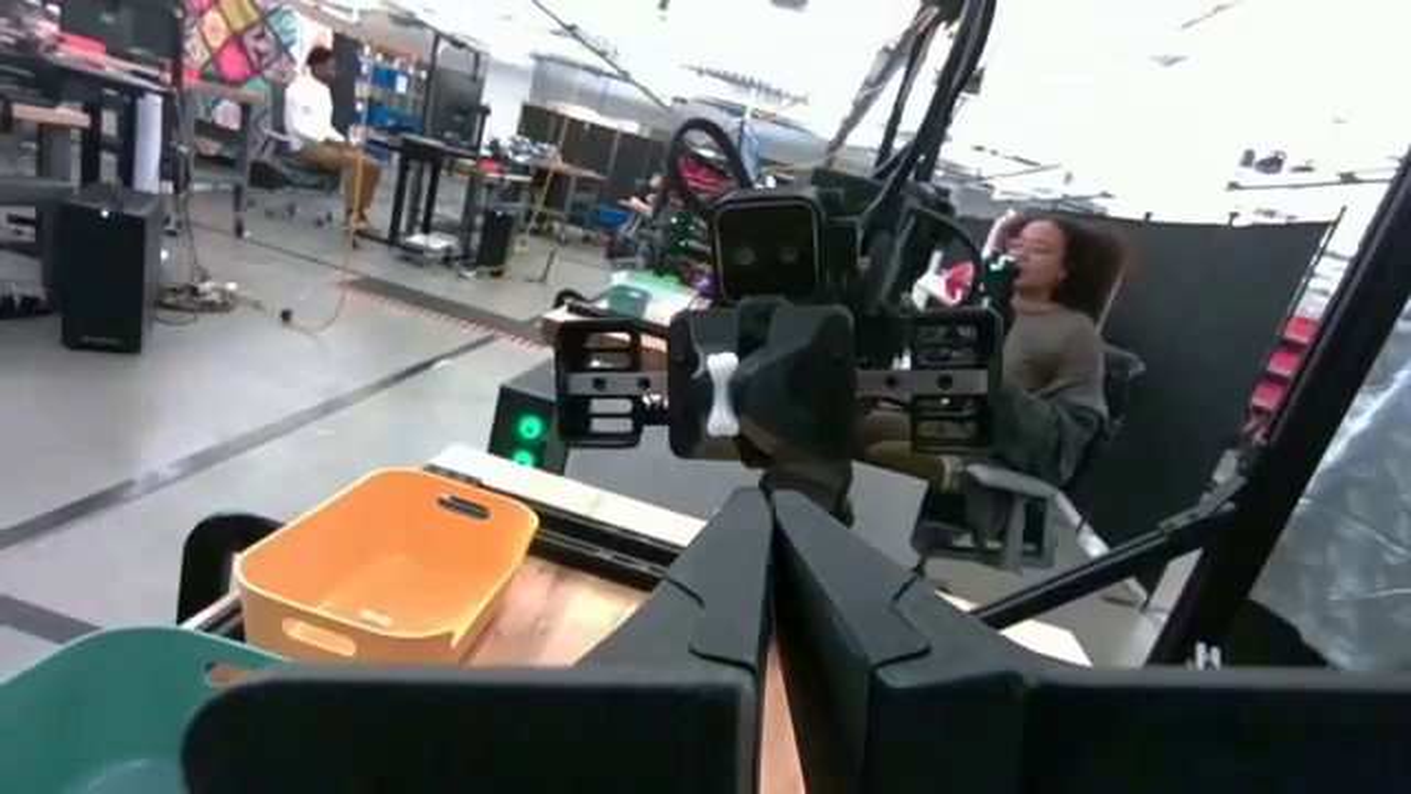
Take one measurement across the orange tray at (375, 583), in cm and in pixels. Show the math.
Real size ≈ 19.7 cm
Opposite edges: (237, 566), (519, 566)
Size in the image = 519 − 237 = 282 px
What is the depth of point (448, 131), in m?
5.38
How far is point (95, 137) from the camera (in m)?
3.40
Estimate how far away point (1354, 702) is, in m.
0.04
